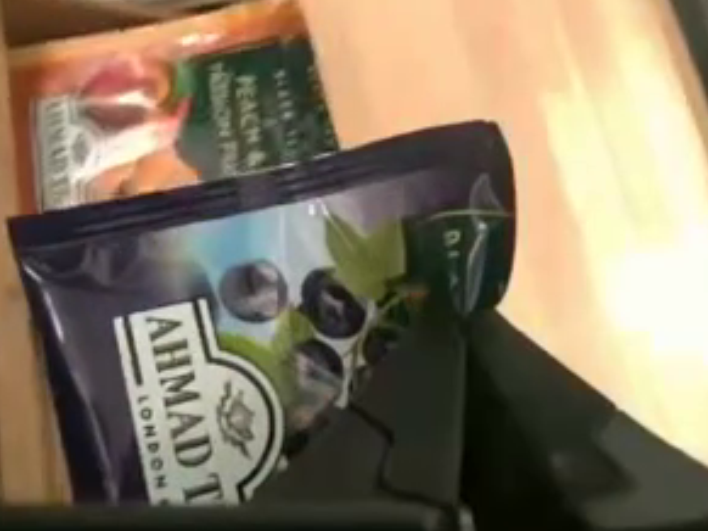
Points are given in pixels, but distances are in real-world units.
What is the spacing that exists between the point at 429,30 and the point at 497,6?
63 millimetres

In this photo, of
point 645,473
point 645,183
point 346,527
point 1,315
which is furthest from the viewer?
point 645,183

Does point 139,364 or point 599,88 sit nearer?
point 139,364

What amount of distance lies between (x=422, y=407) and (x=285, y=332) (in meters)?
0.036

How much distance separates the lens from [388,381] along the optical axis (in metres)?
0.081

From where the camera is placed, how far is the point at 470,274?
10.9cm

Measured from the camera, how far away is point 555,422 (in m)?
0.072

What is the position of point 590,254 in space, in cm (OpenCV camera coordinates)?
(11.7, -0.6, 38.5)

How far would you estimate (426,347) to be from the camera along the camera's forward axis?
0.293 ft

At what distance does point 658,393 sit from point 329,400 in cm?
31.9

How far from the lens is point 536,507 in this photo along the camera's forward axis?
0.070 m

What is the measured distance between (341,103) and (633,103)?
0.224 metres

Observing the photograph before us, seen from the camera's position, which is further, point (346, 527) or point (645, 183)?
point (645, 183)

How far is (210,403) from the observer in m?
0.104

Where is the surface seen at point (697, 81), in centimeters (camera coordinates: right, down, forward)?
(23.5, -12.5, 52.0)

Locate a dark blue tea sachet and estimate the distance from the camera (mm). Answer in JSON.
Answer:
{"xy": [234, 347], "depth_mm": 106}

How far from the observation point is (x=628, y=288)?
396 mm

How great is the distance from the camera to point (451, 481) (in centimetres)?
6.3
